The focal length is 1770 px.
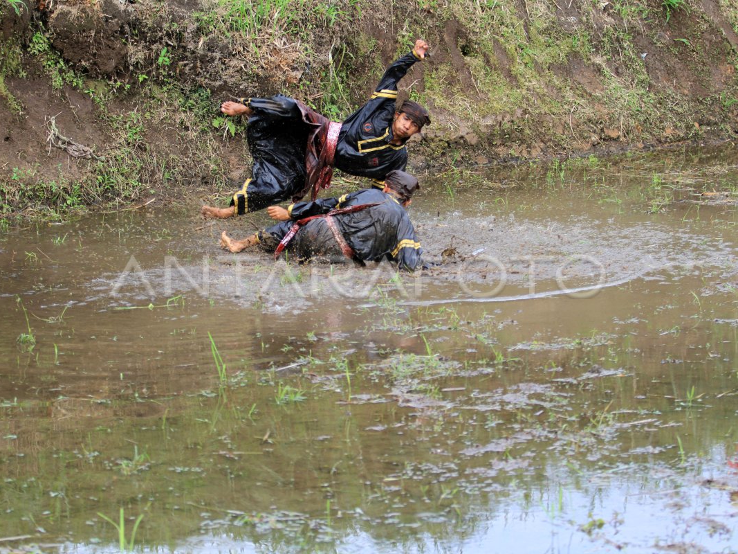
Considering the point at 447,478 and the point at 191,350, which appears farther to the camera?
the point at 191,350

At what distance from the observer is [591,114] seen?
20.8 metres

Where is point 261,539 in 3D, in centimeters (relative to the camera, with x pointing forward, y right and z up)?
(576, -35, -85)

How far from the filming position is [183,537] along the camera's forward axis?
576 cm

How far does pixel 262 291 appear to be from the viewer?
1099 centimetres

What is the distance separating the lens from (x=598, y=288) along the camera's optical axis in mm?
11026

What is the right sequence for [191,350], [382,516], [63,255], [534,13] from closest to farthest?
[382,516] → [191,350] → [63,255] → [534,13]

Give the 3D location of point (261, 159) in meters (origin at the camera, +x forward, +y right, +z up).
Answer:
(13.49, -0.82, 0.89)

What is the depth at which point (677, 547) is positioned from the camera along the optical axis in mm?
5718

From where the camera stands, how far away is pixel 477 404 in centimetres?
762

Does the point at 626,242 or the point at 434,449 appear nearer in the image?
the point at 434,449

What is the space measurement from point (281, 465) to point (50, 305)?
4.02 metres

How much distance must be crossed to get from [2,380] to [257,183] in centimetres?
550

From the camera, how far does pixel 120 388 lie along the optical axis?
790cm

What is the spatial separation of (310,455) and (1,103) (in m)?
9.03

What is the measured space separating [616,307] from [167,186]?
260 inches

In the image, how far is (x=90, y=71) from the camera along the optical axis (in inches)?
626

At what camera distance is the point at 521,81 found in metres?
20.4

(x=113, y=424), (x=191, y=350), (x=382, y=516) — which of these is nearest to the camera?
(x=382, y=516)

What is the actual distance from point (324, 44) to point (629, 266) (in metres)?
6.48

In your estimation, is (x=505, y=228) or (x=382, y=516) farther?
(x=505, y=228)

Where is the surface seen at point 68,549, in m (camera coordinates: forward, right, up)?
(5.60, -0.95, -0.86)

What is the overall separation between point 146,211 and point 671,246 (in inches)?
183
